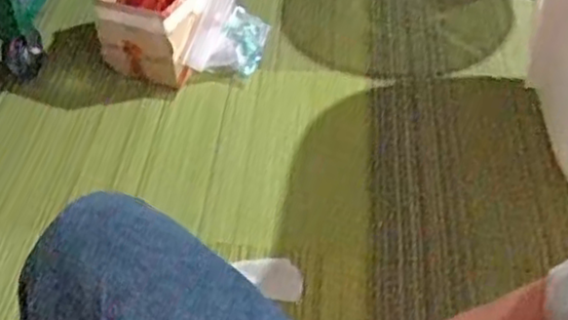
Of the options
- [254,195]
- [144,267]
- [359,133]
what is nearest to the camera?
[144,267]

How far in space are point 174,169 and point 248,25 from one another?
0.374 meters

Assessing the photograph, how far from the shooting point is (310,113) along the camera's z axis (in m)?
1.602

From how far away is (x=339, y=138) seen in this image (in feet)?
4.846

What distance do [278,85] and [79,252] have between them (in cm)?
112.9

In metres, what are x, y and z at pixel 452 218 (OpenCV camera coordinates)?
(0.323, 0.111, 1.435)

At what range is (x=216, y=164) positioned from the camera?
1.648 m

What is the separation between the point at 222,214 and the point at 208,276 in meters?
1.186

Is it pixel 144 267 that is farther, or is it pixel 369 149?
pixel 369 149

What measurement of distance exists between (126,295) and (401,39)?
1323 millimetres

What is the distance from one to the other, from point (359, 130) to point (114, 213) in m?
1.016

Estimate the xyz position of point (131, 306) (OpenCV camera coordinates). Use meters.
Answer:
(-0.098, 0.094, 0.453)

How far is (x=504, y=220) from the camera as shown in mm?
1426

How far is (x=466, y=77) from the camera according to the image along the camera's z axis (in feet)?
5.158

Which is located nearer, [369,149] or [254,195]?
[369,149]

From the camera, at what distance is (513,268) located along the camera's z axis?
1461 mm

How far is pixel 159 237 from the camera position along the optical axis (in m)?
0.488

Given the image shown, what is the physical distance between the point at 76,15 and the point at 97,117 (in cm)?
35.3

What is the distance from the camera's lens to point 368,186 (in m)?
1.474

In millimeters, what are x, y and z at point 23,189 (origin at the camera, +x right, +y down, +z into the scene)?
(-579, 67, 1535)

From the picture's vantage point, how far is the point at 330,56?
1.876m

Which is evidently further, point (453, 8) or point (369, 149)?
point (453, 8)

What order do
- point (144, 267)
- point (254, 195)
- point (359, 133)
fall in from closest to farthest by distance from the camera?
point (144, 267)
point (359, 133)
point (254, 195)
